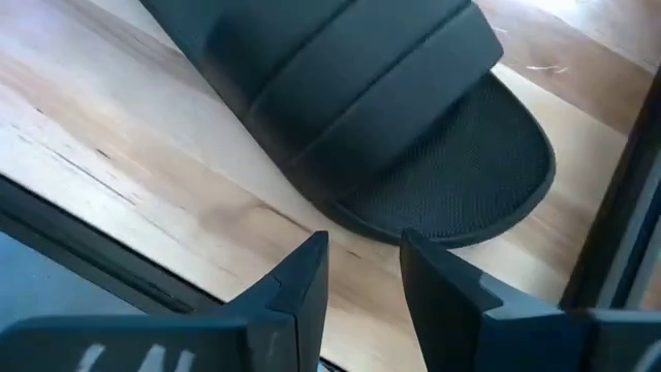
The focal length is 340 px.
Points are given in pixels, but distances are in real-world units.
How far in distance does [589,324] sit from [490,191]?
0.430ft

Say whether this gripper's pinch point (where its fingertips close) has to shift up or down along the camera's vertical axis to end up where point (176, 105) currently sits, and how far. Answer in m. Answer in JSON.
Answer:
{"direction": "up", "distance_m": 0.060}

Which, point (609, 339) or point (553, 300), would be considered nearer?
point (609, 339)

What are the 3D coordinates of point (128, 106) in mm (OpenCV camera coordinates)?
(-104, -41, 168)

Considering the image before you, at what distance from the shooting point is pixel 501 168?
0.530ft

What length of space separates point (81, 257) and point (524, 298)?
18.2cm

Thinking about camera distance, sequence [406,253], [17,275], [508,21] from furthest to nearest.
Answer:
[508,21] → [17,275] → [406,253]

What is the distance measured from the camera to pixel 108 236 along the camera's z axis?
0.523 feet

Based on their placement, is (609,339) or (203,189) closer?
(609,339)

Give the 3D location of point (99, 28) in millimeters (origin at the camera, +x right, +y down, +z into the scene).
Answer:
(-123, -83, 174)

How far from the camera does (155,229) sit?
0.525 feet

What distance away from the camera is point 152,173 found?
0.163 m

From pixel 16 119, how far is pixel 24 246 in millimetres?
62

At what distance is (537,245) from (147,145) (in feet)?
0.683

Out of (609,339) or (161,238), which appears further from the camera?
(161,238)

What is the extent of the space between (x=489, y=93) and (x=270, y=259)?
13.6 centimetres

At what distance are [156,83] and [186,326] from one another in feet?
0.561

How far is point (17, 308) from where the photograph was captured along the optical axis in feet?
0.500

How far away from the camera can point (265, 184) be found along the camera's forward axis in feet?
0.548

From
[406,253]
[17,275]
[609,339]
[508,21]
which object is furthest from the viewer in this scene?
[508,21]

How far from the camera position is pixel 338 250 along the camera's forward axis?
0.166m

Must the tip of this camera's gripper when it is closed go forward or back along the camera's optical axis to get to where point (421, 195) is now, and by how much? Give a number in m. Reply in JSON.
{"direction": "forward", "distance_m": 0.048}

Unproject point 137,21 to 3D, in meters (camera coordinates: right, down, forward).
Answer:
(-0.103, -0.087, 0.174)

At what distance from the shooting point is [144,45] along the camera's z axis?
174mm

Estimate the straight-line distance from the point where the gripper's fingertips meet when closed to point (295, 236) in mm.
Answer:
63

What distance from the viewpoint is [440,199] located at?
6.19 inches

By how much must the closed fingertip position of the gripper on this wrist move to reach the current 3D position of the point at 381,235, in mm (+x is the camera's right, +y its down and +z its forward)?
(11, 3, 47)
